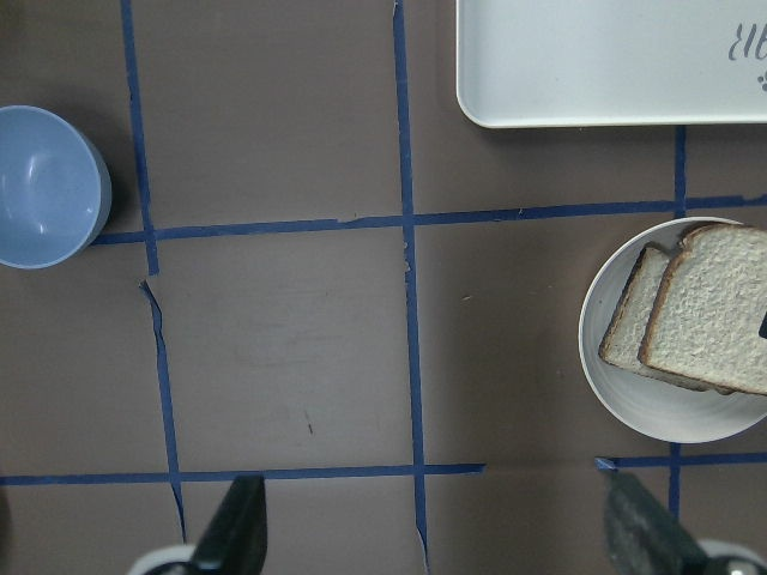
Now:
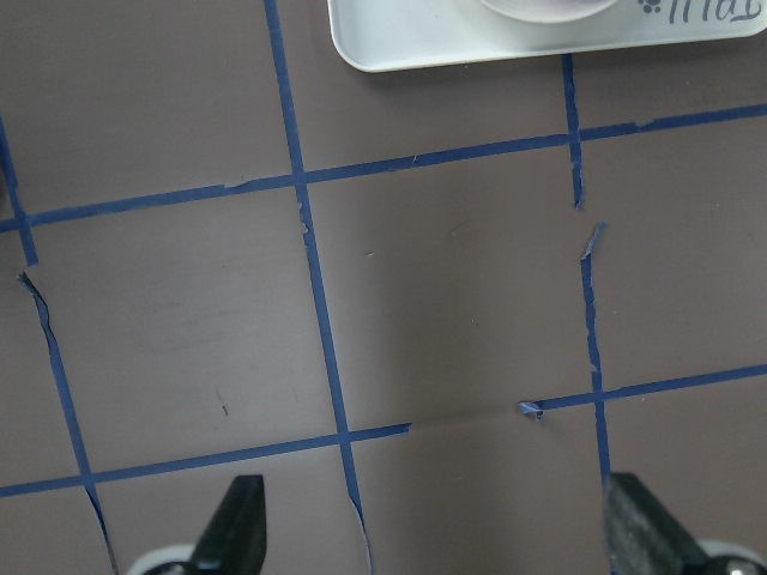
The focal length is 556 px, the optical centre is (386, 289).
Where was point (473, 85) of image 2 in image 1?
[585, 148]
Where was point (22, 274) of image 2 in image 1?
[143, 283]
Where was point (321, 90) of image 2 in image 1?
[439, 140]
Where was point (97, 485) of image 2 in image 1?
[183, 484]
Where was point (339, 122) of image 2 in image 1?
[452, 171]
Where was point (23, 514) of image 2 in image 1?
[113, 502]
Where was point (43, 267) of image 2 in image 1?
[163, 278]
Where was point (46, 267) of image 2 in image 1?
[165, 278]
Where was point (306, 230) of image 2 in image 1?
[408, 269]
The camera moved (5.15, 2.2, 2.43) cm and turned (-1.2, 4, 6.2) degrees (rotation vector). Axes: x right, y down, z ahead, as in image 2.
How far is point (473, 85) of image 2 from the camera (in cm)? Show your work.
Match in image 1: (585, 148)
Lens distortion: small
With the camera's turn undone = (585, 148) rotated by (1.2, -4, -6.2) degrees = (527, 120)
Parallax in x = 527 − 473 = 54 px
Pixels from centre = 527 − 386 = 141 px
Depth = (focal length × move right − pixels from centre × move ahead) / parallax = (556 × 5.15 − 141 × 2.43) / 54 = (2863.4 − 342.63) / 54 = 2520.77 / 54 = 46.7 cm
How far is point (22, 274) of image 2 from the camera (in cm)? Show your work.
Match in image 1: (143, 283)
Lens distortion: small
With the camera's turn undone = (143, 283) rotated by (1.2, -4, -6.2) degrees = (95, 300)
Parallax in x = 95 − 22 = 73 px
Pixels from centre = 95 − 386 = -291 px
Depth = (focal length × move right − pixels from centre × move ahead) / parallax = (556 × 5.15 − (-291) × 2.43) / 73 = (2863.4 − (-707.13)) / 73 = 3570.53 / 73 = 48.9 cm
